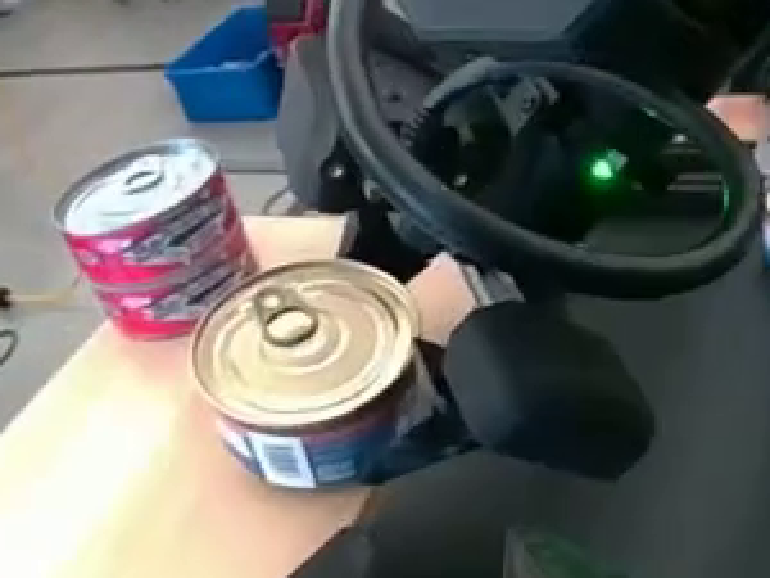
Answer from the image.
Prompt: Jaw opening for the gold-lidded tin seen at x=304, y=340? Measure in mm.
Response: approximately 82mm

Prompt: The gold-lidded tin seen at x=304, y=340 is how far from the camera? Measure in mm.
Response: approximately 305mm

